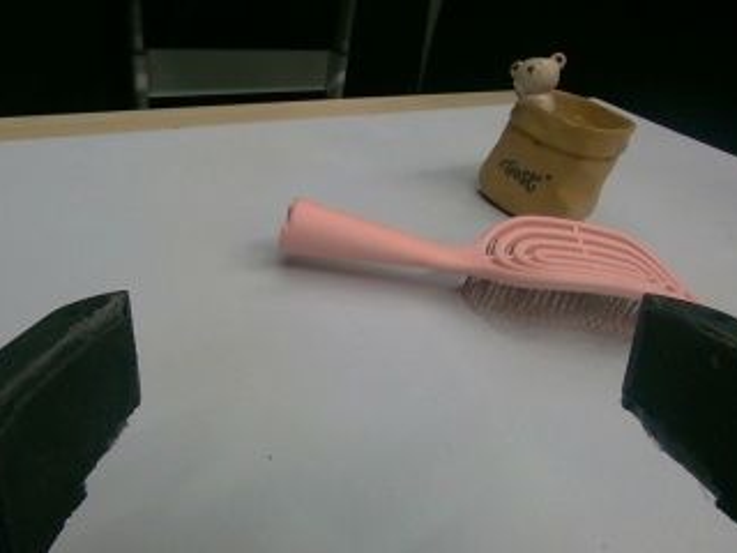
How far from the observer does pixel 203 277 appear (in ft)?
0.798

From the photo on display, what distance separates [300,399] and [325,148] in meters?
0.261

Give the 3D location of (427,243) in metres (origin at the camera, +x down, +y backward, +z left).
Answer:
(-0.018, -0.266, -0.030)

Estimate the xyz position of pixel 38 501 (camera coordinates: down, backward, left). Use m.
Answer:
(0.028, -0.058, 0.040)

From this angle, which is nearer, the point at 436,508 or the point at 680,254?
the point at 436,508

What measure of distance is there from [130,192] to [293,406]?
0.186 m

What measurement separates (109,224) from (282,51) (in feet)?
5.667

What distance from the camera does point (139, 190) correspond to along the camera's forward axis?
298 mm

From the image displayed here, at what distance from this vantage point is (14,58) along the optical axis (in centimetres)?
119.9

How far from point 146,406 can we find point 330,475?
71mm

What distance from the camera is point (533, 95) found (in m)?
0.334

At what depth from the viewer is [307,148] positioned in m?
0.399

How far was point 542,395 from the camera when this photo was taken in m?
0.227

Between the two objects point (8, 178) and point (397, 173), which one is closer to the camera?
point (8, 178)

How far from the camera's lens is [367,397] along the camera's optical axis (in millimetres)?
204

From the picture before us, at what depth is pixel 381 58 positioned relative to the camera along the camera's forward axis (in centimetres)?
203.3

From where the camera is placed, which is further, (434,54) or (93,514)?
(434,54)
